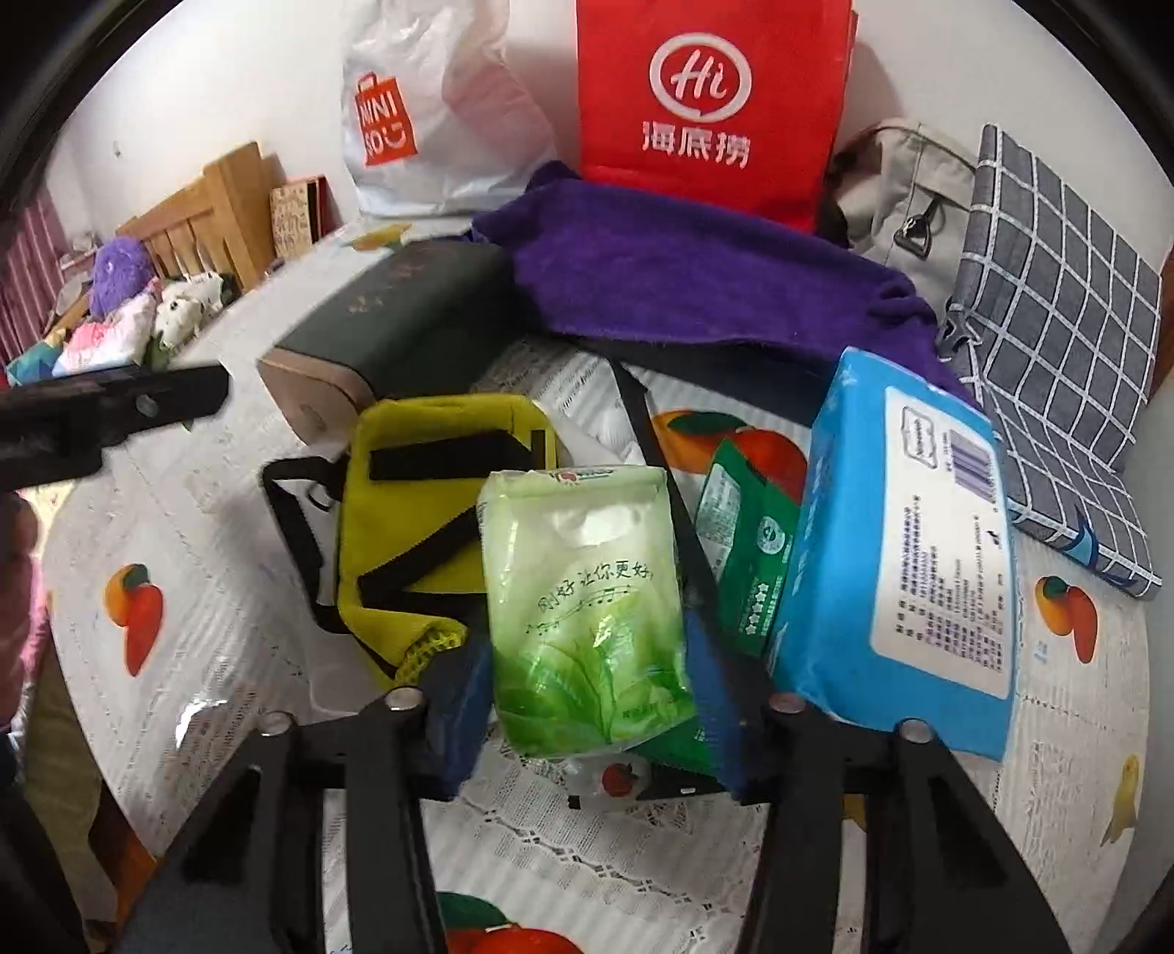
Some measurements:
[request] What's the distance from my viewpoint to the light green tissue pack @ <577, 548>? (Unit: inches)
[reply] About 4.1 in.
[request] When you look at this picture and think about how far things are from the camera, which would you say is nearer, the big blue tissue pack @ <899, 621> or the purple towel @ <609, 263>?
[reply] The big blue tissue pack is closest.
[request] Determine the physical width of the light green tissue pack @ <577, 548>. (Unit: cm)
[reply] Approximately 4.4 cm.
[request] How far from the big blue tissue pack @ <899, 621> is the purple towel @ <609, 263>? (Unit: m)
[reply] About 0.303 m.
